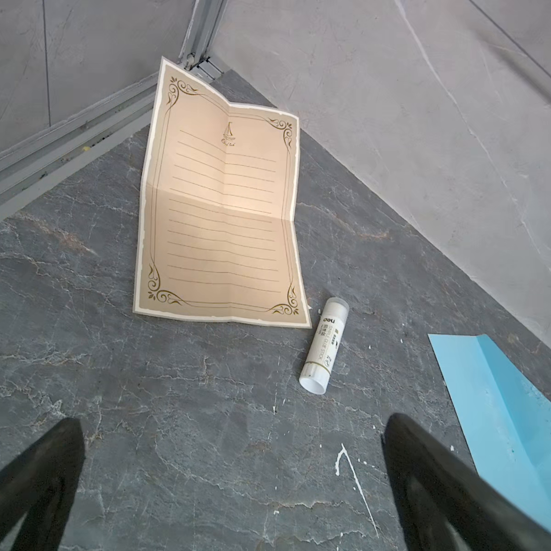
Prompt: How much is the width of the letter? (Unit: millimeters)
Response: 187

Prompt: What's the distance to the glue stick from the camera position? (Unit: millimeters)
Response: 298

